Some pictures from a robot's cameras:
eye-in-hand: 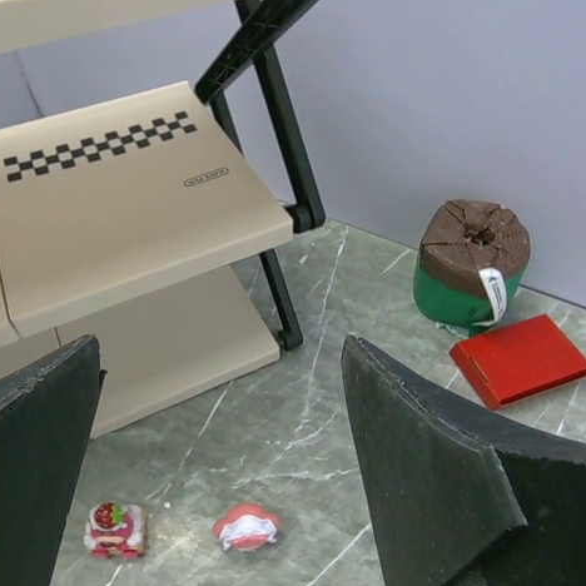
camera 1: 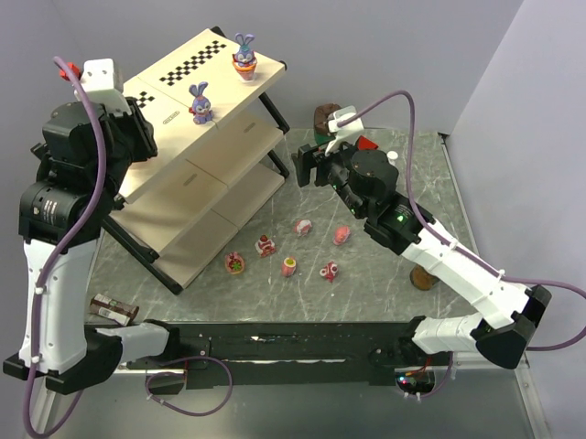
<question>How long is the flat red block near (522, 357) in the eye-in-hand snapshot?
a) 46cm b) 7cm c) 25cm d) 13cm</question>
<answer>d</answer>
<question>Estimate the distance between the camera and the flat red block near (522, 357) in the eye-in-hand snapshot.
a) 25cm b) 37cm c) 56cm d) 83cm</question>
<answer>c</answer>
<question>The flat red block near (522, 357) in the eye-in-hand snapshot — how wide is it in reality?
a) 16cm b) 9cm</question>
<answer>b</answer>
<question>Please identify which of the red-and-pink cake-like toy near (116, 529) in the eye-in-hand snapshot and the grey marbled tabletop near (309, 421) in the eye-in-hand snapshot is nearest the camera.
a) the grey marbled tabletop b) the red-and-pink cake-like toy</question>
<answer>b</answer>
